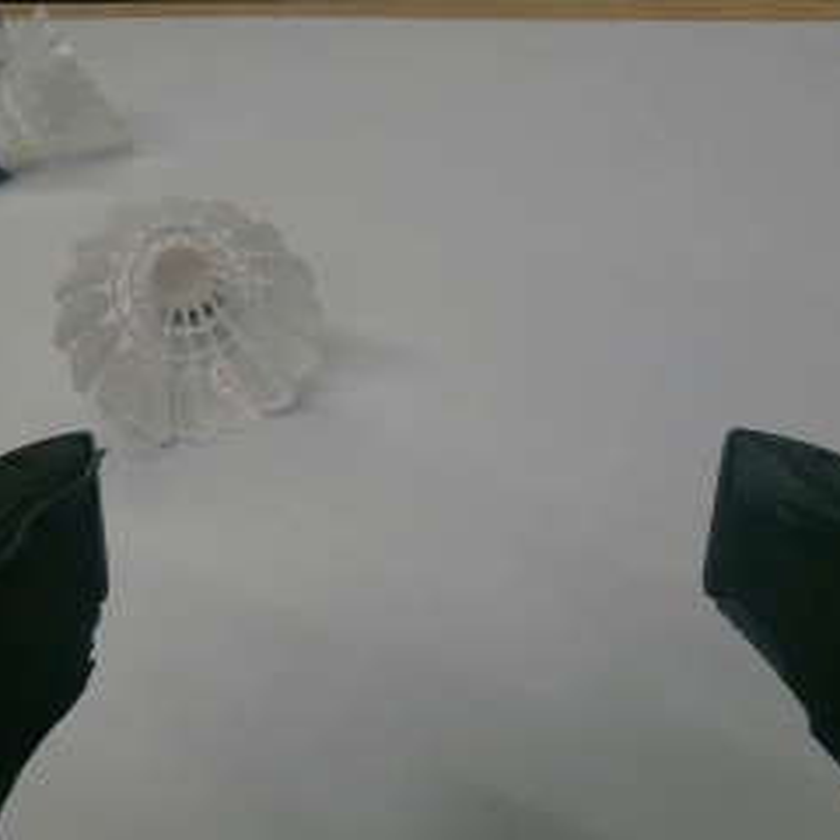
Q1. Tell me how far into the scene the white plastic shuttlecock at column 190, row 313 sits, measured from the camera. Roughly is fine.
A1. 19 cm

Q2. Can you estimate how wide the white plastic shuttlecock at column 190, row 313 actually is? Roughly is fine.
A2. 6 cm

